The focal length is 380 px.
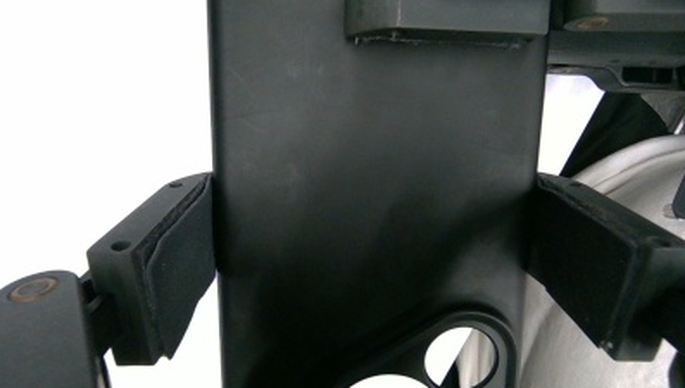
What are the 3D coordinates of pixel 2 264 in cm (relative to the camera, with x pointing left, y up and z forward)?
(14.6, -3.0, 16.1)

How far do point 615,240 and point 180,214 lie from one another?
79 mm

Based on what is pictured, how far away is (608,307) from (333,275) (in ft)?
0.170

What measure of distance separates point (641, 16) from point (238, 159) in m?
0.082

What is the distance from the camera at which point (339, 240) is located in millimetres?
80

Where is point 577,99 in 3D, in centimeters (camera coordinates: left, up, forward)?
(-14.3, 5.8, 22.5)

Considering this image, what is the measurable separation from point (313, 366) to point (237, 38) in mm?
75

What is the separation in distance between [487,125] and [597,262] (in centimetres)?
3.6

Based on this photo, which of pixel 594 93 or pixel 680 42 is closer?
pixel 680 42

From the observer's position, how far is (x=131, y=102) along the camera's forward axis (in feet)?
0.544

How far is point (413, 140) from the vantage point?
0.267 ft

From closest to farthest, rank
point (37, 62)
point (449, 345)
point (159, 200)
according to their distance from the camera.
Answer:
point (159, 200), point (37, 62), point (449, 345)

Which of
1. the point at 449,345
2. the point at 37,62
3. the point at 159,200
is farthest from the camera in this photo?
the point at 449,345

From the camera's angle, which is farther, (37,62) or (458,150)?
(37,62)

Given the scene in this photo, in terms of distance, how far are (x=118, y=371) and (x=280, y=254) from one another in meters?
0.154

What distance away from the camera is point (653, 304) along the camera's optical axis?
62 mm

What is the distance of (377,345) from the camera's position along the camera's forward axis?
0.083 m

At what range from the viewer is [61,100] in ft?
0.522

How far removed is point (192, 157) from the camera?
0.573 ft

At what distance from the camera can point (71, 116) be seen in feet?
0.527

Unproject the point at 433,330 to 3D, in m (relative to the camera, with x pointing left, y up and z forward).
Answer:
(-0.020, -0.030, 0.082)

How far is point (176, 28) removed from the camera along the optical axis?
166 millimetres

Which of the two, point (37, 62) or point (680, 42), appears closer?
point (680, 42)
